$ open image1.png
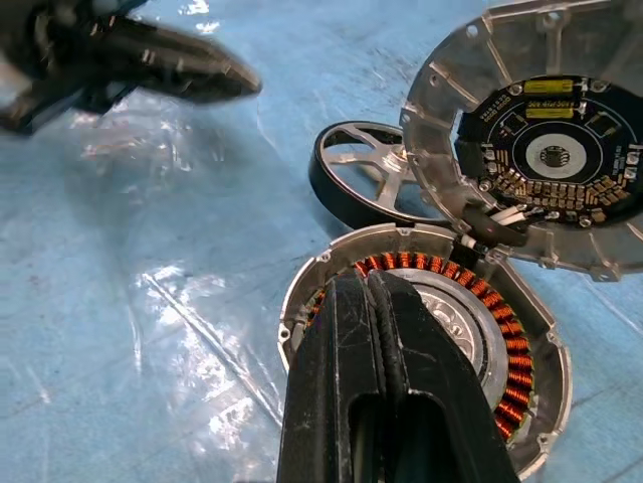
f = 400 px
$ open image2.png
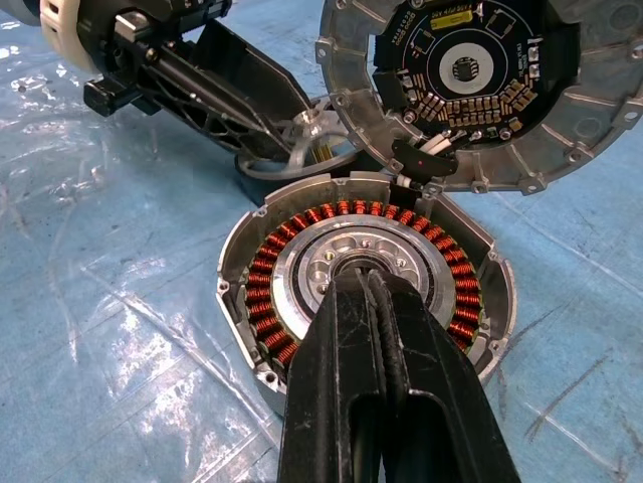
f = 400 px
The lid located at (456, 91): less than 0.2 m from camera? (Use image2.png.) yes
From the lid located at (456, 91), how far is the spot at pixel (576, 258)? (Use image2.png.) About 0.100 m apart.
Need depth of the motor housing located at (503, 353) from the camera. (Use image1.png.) I'd estimate 0.131 m.
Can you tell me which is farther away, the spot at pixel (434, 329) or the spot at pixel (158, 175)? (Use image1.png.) It's the spot at pixel (158, 175).
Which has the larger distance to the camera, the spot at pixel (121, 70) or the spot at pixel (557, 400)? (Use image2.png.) The spot at pixel (121, 70) lies farther out.
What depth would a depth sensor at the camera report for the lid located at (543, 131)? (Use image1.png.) The lid located at (543, 131) sits about 0.110 m away.
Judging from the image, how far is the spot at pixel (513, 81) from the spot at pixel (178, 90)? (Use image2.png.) roughly 0.129 m
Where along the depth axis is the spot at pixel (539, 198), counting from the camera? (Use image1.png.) That's 0.124 m.
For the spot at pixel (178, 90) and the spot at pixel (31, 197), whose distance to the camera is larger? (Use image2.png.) The spot at pixel (31, 197), I'd say.
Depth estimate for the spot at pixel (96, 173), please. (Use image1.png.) Roughly 0.226 m from the viewpoint.
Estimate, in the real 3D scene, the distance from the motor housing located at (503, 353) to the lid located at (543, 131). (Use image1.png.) It comes to 0.070 m.
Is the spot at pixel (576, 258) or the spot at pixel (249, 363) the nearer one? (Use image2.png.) The spot at pixel (249, 363), I think.
